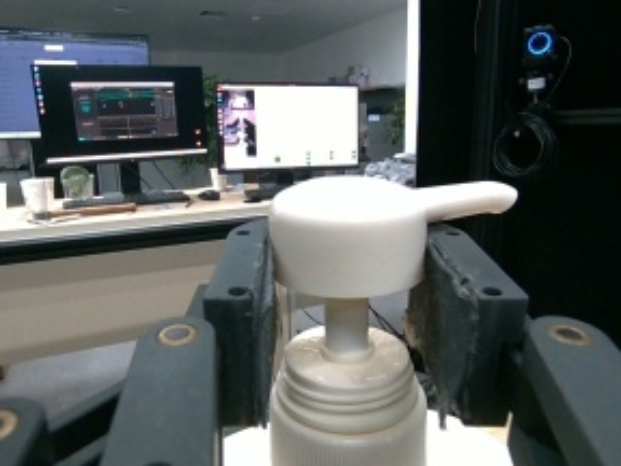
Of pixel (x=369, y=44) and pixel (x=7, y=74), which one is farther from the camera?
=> The more distant is pixel (x=369, y=44).
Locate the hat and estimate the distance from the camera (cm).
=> I don't see any hat in this image.
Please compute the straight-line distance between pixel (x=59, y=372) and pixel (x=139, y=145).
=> I'd say 101.3 cm.
